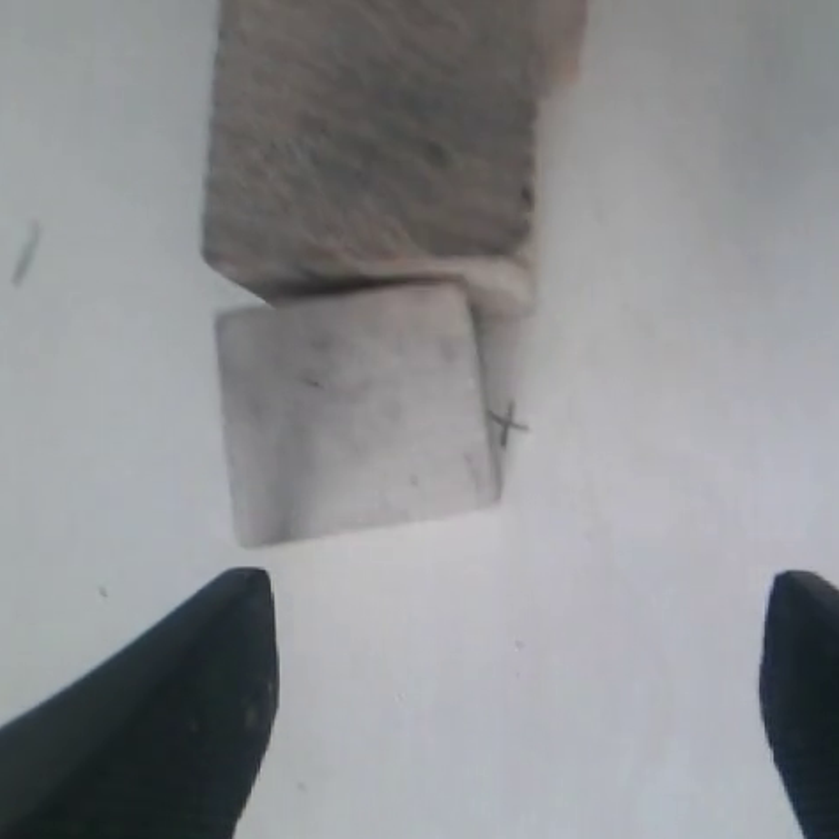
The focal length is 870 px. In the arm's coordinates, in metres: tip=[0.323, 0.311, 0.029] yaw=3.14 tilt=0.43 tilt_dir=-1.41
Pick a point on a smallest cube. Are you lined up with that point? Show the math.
Smallest cube: pixel (356, 416)
Spot straight below the gripper: (529, 573)
Error right in the picture ~ -0.026 m
Error up in the picture ~ 0.028 m
Picture right, in the arm's axes = (cos(yaw), sin(yaw)) = (cos(3.14), sin(3.14)) = (-1.000, 0.002)
Picture up, in the arm's axes = (-sin(yaw), cos(yaw)) = (-0.002, -1.000)
Move = error right * picture right + error up * picture up = -0.026 * (-1.000, 0.002) + 0.028 * (-0.002, -1.000) = (0.026, -0.028) m
New position = tip + move = (0.323, 0.311) + (0.026, -0.028) = (0.349, 0.283) m
Distance to move = sqrt(0.026**2 + (-0.028)**2) = 0.038 m
Lined up (within 0.02 m)? 0.038 >= 0.02, so no
